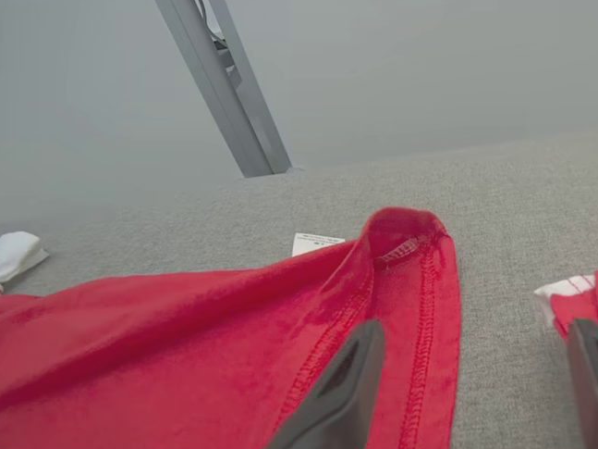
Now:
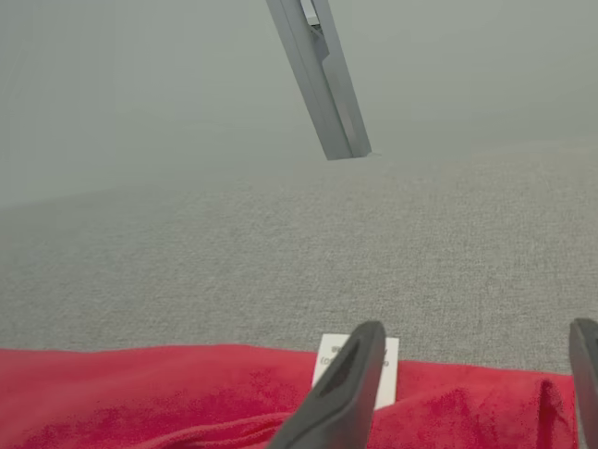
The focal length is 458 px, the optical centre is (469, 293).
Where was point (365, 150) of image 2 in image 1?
[285, 165]
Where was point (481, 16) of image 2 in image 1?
[393, 25]
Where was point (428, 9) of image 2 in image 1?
[337, 19]
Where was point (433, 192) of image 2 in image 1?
[328, 212]
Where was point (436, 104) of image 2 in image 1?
[356, 116]
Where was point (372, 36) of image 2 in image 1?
[281, 48]
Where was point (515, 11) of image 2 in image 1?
[428, 19]
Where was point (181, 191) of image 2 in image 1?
[56, 224]
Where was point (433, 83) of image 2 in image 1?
[351, 95]
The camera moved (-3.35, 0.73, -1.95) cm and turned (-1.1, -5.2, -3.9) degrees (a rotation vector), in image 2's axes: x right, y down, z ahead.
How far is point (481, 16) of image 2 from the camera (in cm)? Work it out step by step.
Match in image 1: (393, 25)
Lens distortion: small
Without the rotation = (393, 25) rotated by (1.1, 5.2, 3.9) degrees = (453, 12)
Disparity in x = 453 - 481 = -28 px
Pixels from centre = 453 - 469 = -16 px
Depth = (focal length · move right - pixels from centre · move ahead) / disparity = (458 · (-3.35) - (-16) · (-1.95)) / (-28) = (-1534.3 - 31.2) / (-28) = -1565.5 / (-28) = 55.9 cm
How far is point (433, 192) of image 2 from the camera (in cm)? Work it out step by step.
Match in image 1: (328, 212)
Lens distortion: small
Without the rotation = (328, 212) rotated by (1.1, 5.2, 3.9) degrees = (378, 197)
Disparity in x = 378 - 433 = -55 px
Pixels from centre = 378 - 469 = -91 px
Depth = (focal length · move right - pixels from centre · move ahead) / disparity = (458 · (-3.35) - (-91) · (-1.95)) / (-55) = (-1534.3 - 177.45) / (-55) = -1711.75 / (-55) = 31.1 cm
